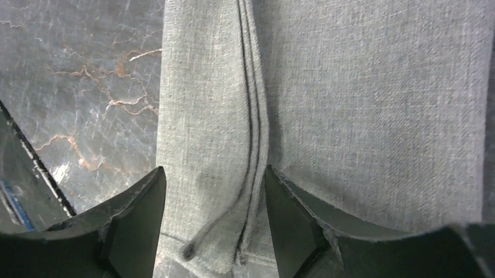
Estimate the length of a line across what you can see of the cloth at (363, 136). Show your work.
True size ≈ 16.5 cm
Endpoints: (158, 136), (485, 136)
Size in pixels = 485 - 158 = 327 px
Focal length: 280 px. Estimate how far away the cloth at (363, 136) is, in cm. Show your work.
Depth = focal length * true size / size in pixels = 280 * 16.5 / 327 = 14.1 cm
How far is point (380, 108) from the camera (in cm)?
13.3
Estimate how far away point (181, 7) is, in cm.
17.0
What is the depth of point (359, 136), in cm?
13.7
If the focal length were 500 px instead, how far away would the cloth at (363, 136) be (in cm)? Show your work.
Depth = focal length * true size / size in pixels = 500 * 16.5 / 327 = 25.2 cm
